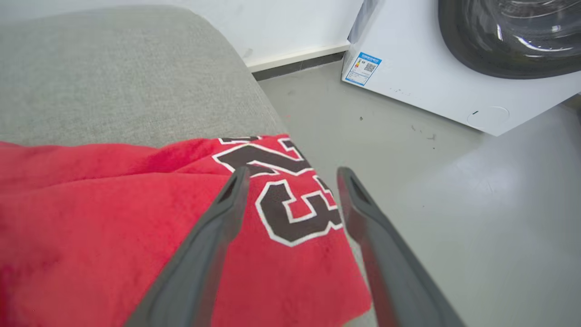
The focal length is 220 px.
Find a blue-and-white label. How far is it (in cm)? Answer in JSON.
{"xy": [362, 69], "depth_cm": 76.9}
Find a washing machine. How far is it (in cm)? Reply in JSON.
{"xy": [417, 77], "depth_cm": 74.1}
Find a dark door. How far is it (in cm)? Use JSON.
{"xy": [513, 31], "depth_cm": 46.3}
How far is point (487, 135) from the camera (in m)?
0.933
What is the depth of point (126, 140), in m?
0.164
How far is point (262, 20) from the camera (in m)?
0.550
